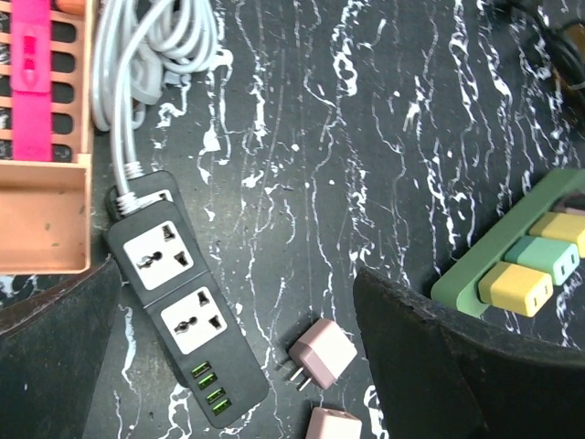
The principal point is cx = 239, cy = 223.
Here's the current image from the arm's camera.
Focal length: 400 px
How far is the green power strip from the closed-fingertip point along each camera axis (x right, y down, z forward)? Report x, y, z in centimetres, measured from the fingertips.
[20.9, 4.5, 22.7]
